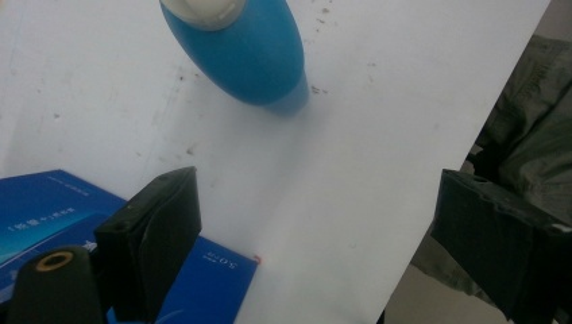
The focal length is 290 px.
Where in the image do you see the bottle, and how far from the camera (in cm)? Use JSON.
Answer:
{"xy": [246, 50], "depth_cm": 12.5}

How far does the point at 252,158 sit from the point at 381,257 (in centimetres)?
16.7

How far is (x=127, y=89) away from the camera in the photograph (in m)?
0.306

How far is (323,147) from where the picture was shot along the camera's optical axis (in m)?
0.294

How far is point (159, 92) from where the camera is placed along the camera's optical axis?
30.3 cm

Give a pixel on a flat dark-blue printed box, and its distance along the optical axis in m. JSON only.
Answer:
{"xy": [42, 208], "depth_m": 0.246}

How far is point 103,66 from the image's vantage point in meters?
0.306

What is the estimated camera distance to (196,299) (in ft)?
0.751

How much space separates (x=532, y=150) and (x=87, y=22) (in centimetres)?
58.8

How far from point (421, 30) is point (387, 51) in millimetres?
36

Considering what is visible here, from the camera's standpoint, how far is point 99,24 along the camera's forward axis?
11.87 inches

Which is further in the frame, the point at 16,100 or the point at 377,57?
the point at 16,100

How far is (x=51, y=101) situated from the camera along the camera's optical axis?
1.036ft

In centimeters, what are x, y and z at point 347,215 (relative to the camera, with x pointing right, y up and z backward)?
(6.4, -5.5, -30.0)

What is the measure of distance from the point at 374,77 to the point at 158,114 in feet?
0.731

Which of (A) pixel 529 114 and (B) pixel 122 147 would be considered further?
(A) pixel 529 114

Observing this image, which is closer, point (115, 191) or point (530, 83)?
point (115, 191)

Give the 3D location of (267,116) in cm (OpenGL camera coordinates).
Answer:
(-1.7, 4.5, -29.6)

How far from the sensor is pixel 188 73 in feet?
0.979
